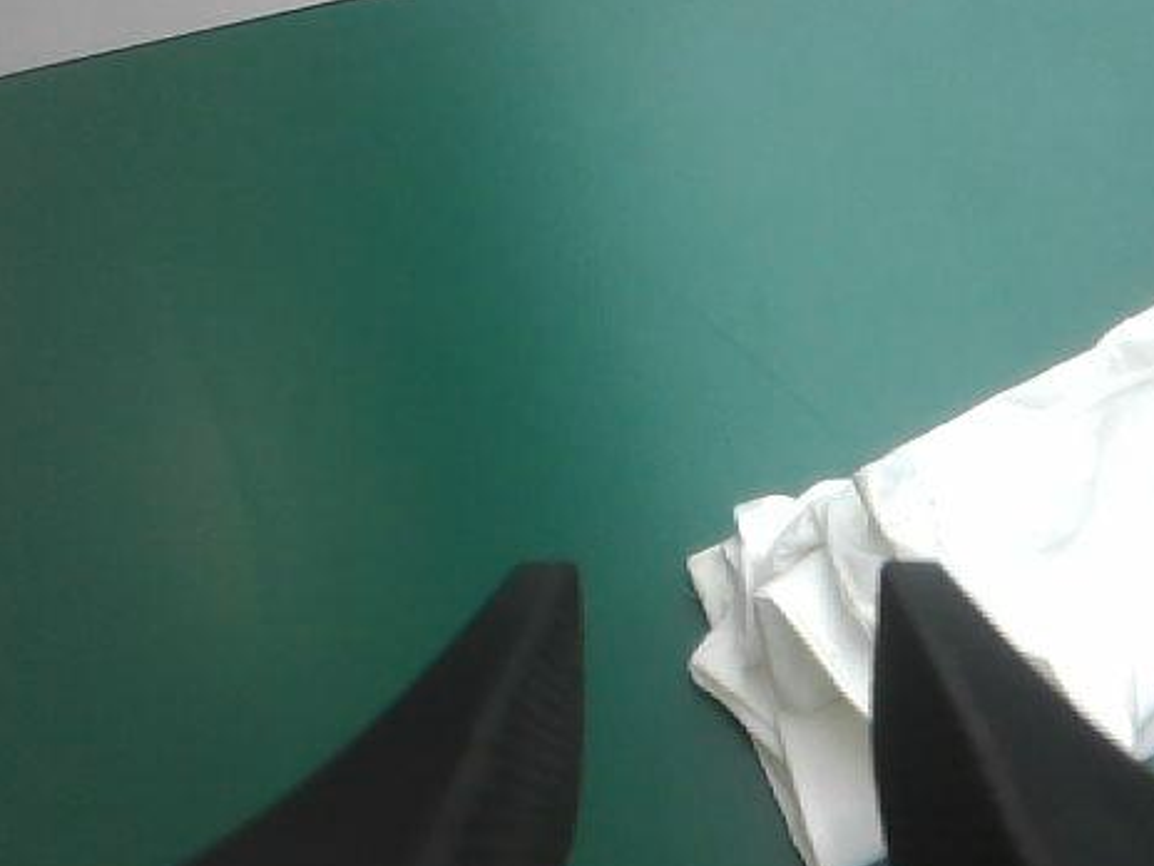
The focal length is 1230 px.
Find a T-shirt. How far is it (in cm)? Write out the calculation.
Pixel: (1110, 513)
Edges: (976, 406), (1150, 756)
Size in pixels = √((1150 - 976)² + (756 - 406)²) = 391 px
Physical size ≈ 14.1 cm
Depth = focal length · physical size / size in pixels = 1230 · 14.1 / 391 = 44.4 cm
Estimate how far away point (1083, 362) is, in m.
0.50
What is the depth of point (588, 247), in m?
0.55
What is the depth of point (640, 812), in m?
0.44
